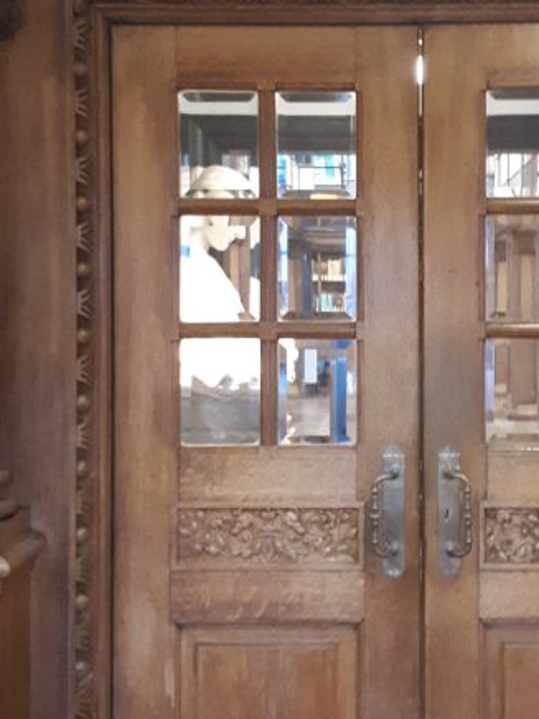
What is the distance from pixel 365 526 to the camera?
2.62 meters

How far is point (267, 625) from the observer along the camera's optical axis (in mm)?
2661

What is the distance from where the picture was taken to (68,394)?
2.63m

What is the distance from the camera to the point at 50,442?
264cm

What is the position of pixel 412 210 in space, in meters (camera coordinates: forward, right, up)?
(2.59, 0.31, 0.32)

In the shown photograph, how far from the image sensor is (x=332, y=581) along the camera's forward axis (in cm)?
263

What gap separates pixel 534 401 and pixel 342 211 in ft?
1.91

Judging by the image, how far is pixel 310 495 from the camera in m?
2.63

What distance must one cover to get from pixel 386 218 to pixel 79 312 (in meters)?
0.67

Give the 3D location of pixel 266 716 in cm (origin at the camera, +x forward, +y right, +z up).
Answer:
(267, 0, -76)

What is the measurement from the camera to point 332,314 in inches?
104

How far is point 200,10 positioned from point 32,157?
18.5 inches

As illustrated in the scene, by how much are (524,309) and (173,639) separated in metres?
1.03

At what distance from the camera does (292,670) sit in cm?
266

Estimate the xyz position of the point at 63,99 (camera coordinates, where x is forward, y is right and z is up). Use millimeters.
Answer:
(2603, -429, 546)

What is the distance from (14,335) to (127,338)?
0.77 ft

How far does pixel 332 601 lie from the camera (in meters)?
2.64

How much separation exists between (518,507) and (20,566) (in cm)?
103
